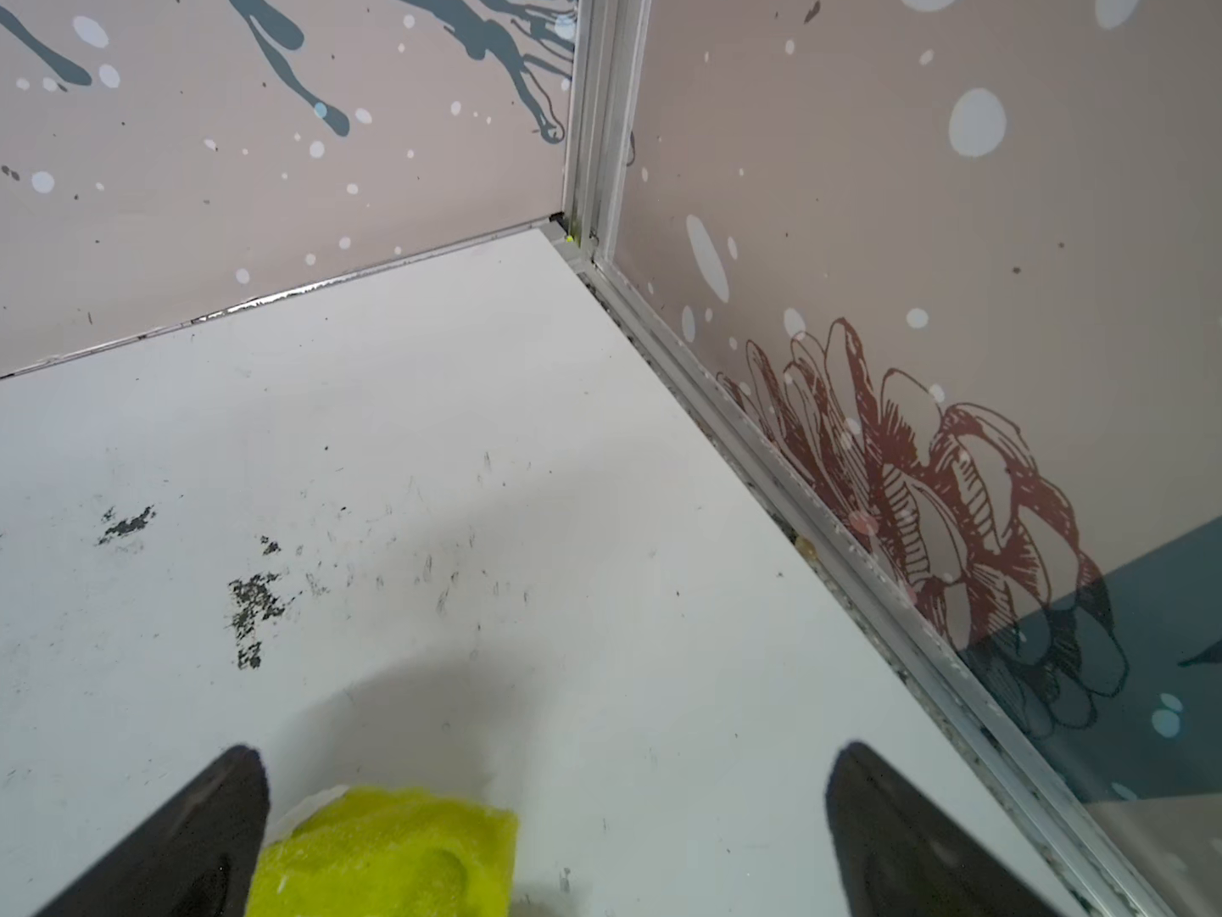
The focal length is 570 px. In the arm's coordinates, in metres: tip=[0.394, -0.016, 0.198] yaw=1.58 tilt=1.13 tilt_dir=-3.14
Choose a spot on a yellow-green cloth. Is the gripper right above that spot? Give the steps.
Yellow-green cloth: pixel (385, 883)
Spot straight below the gripper: (539, 868)
Error right in the picture ~ -0.049 m
Error up in the picture ~ -0.010 m
Picture right, in the arm's axes = (cos(yaw), sin(yaw)) = (cos(1.58), sin(1.58)) = (-0.009, 1.000)
Picture up, in the arm's axes = (-sin(yaw), cos(yaw)) = (-1.000, -0.009)
Move = error right * picture right + error up * picture up = -0.049 * (-0.009, 1.000) + (-0.010) * (-1.000, -0.009) = (0.010, -0.049) m
Target = tip + move = (0.394, -0.016) + (0.010, -0.049) = (0.404, -0.065) m
Distance to move = sqrt(0.010**2 + (-0.049)**2) = 0.050 m
Lined up (within 0.02 m)? 0.050 >= 0.02, so no
